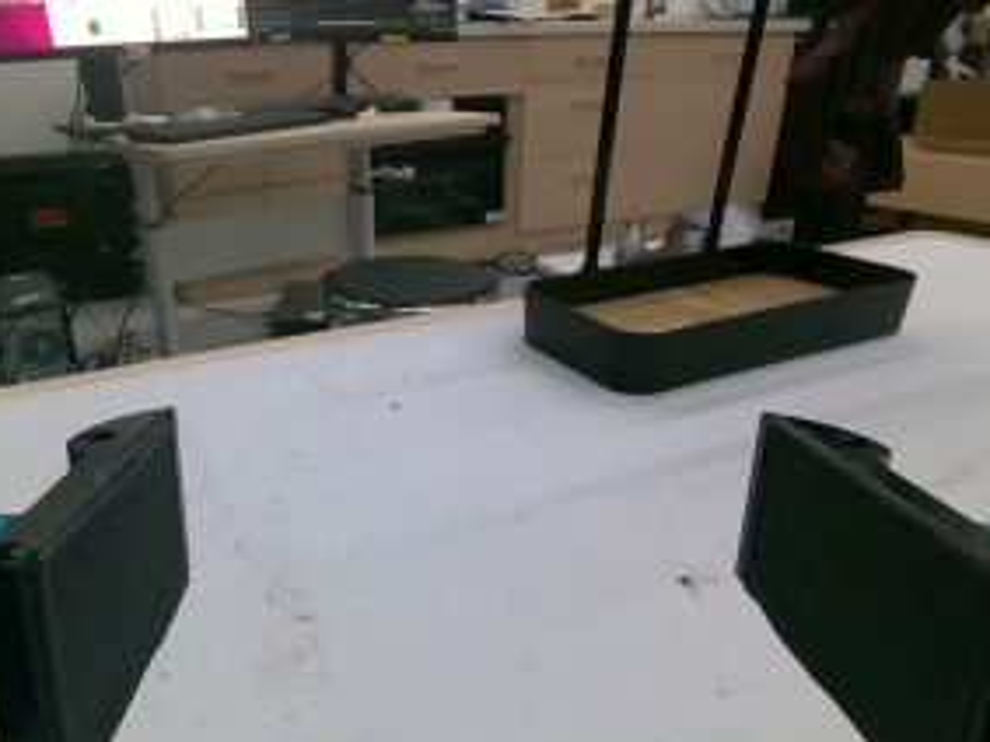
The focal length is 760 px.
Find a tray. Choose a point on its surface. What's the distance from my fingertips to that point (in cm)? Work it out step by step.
Where the fingertips would meet: pixel (453, 470), depth: about 11.4 cm
Tray: pixel (652, 341), depth: about 34.5 cm
Ahead = object depth - fingertip depth = 34.5 - 11.4 = 23.1 cm
Right of the fingertips: about 11.0 cm
Down from the fingertips: about -4.4 cm
Straight-line distance = sqrt(ahead^2 + right^2 + down^2) = sqrt(23.1^2 + 11.0^2 + (-4.4)^2) = 26.0 cm
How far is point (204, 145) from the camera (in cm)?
132.5
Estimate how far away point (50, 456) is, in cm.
32.4
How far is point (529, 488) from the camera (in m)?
0.29
